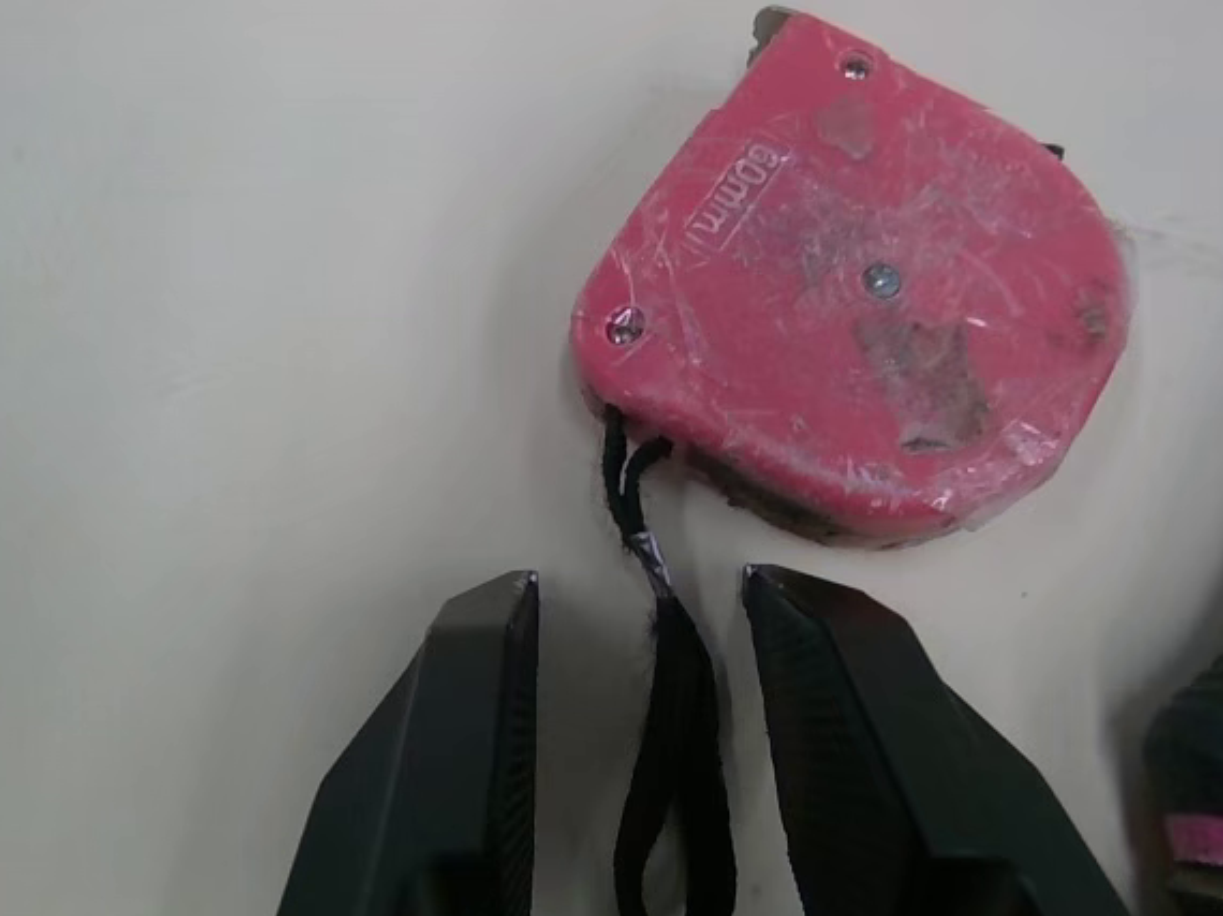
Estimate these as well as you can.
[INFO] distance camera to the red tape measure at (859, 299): 0.098m
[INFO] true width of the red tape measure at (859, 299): 0.057m
